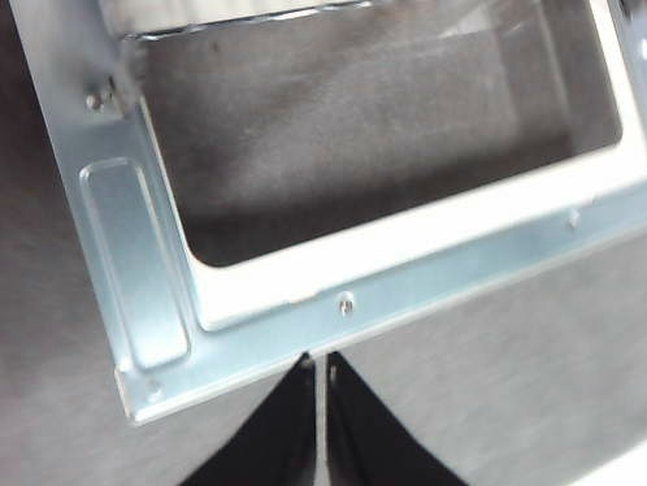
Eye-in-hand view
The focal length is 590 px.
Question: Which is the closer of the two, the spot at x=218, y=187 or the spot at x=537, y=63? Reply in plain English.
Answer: For the spot at x=218, y=187 versus the spot at x=537, y=63, closer to the camera is the spot at x=218, y=187.

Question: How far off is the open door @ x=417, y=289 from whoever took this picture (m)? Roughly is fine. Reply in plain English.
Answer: The open door @ x=417, y=289 appears at a camera distance of 0.24 metres.

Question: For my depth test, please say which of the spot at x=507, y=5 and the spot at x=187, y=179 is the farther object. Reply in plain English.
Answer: For the spot at x=507, y=5 versus the spot at x=187, y=179, the deeper object is the spot at x=507, y=5.

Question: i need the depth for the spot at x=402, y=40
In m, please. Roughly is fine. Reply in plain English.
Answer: Seen from the camera, the spot at x=402, y=40 lies at a depth of 0.29 metres.

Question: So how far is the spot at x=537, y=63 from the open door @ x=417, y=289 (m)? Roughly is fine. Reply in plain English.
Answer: The straight-line distance between the spot at x=537, y=63 and the open door @ x=417, y=289 is 0.17 metres.

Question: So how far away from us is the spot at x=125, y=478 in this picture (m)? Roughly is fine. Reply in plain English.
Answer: The spot at x=125, y=478 appears at a camera distance of 0.23 metres.

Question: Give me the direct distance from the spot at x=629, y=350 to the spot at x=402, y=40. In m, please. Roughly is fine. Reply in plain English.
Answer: Measured in 3D, the distance from the spot at x=629, y=350 to the spot at x=402, y=40 is 0.22 metres.

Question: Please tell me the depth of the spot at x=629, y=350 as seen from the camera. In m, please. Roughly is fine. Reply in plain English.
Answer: The spot at x=629, y=350 appears at a camera distance of 0.34 metres.

